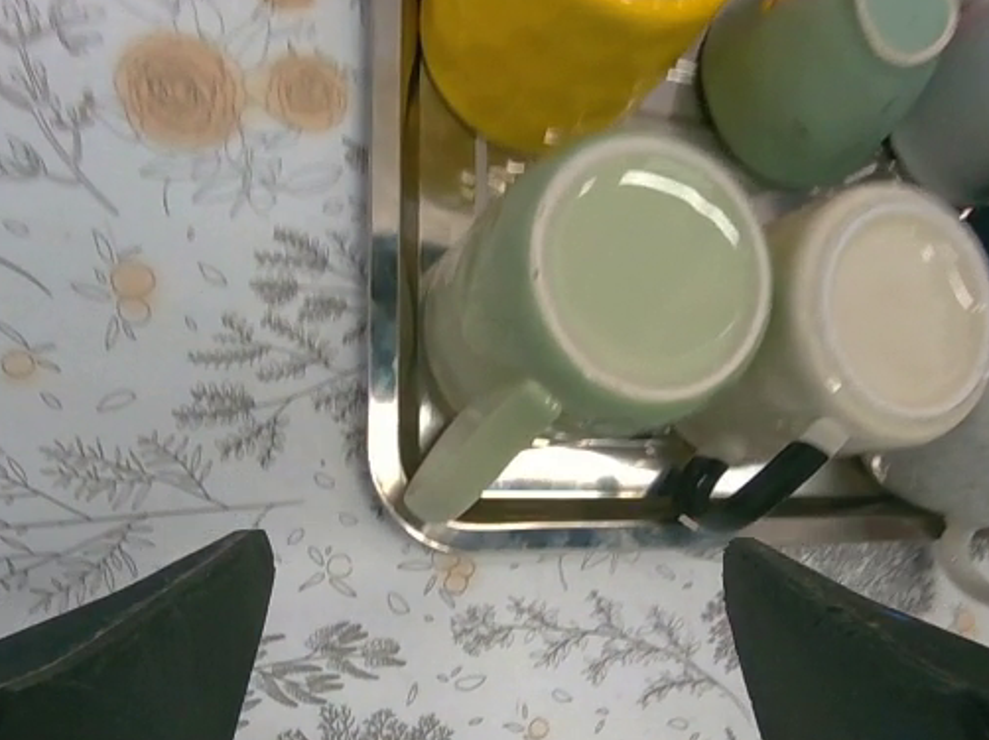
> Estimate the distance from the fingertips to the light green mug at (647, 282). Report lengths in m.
about 0.093 m
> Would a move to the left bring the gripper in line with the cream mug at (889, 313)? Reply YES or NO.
NO
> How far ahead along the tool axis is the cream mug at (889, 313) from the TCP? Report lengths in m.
about 0.102 m
